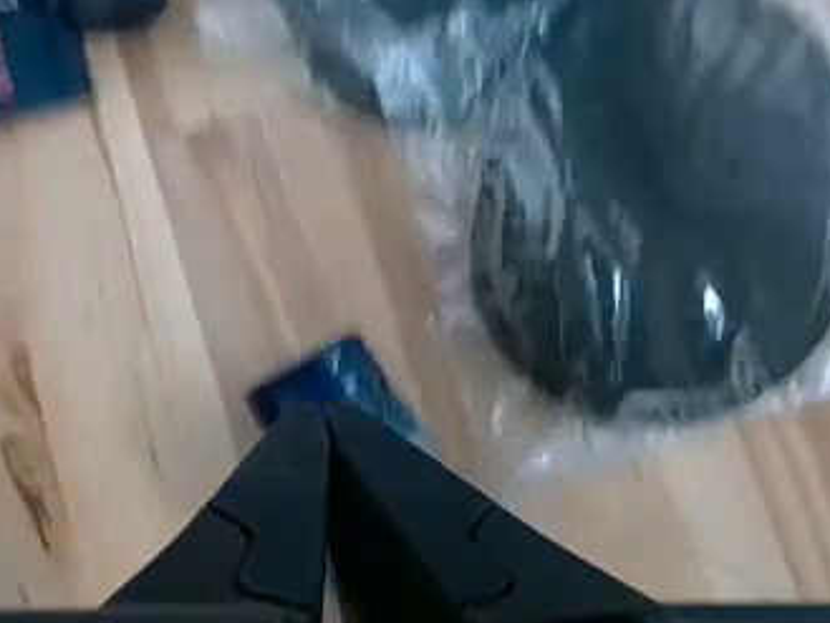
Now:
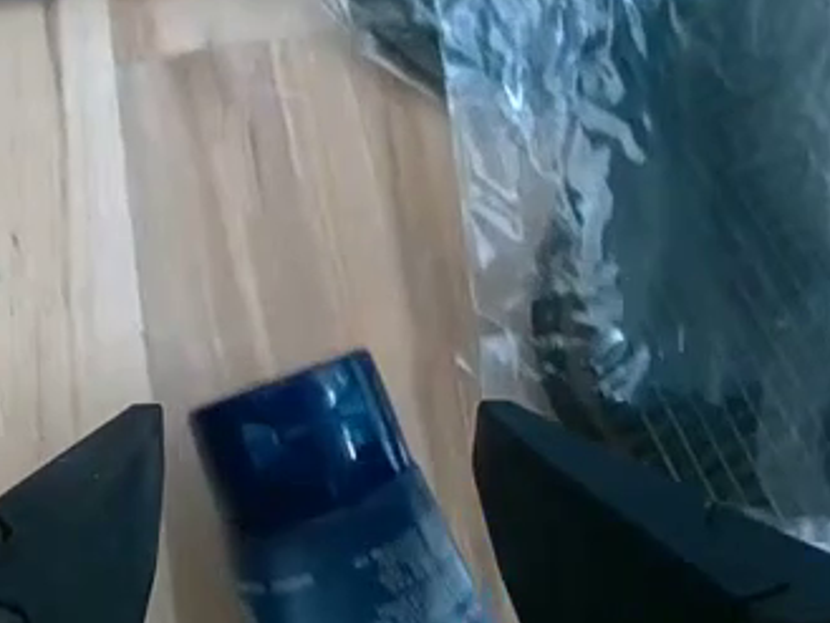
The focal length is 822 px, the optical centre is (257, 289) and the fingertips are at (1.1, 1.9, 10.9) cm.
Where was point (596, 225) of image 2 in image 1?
[508, 213]
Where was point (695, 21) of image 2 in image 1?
[560, 51]
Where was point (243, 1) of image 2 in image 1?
[231, 82]
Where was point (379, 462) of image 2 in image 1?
[373, 410]
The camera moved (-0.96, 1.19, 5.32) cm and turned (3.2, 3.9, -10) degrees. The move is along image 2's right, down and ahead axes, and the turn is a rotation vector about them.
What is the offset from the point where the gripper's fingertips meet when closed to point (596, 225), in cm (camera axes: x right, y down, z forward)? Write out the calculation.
Same point in image 1: (508, 213)
Lens distortion: small
With the camera's turn undone = (508, 213) rotated by (-3.2, -3.9, 10) degrees = (453, 299)
Shift in x = 453 - 596 = -143 px
Pixels from centre = 453 - 257 = 196 px
Depth = (focal length * move right - pixels from centre * move ahead) / shift = (822 * (-0.96) - 196 * 5.32) / (-143) = (-789.12 - 1042.72) / (-143) = -1831.84 / (-143) = 12.8 cm
Right of the camera = (x - centre x) * depth / focal length = (596 - 257) * 12.8 / 822 = 5.3 cm
Down from the camera = (y - centre y) * depth / focal length = (225 - 289) * 12.8 / 822 = -1.0 cm
Offset = (right, down, depth) - fingertips = (5.3, -1.0, 12.8) - (1.1, 1.9, 10.9) = (4.2, -2.9, 1.9) cm
Between the fingers? no
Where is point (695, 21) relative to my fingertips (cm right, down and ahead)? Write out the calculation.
Same point in image 1: (560, 51)
Lens distortion: small
With the camera's turn undone = (560, 51) rotated by (-3.2, -3.9, 10) degrees = (526, 154)
Shift in x = 526 - 695 = -169 px
Pixels from centre = 526 - 257 = 269 px
Depth = (focal length * move right - pixels from centre * move ahead) / shift = (822 * (-0.96) - 269 * 5.32) / (-169) = (-789.12 - 1431.08) / (-169) = -2220.2 / (-169) = 13.1 cm
Right of the camera = (x - centre x) * depth / focal length = (695 - 257) * 13.1 / 822 = 7.0 cm
Down from the camera = (y - centre y) * depth / focal length = (21 - 289) * 13.1 / 822 = -4.3 cm
Offset = (right, down, depth) - fingertips = (7.0, -4.3, 13.1) - (1.1, 1.9, 10.9) = (5.9, -6.2, 2.2) cm
Between the fingers? no
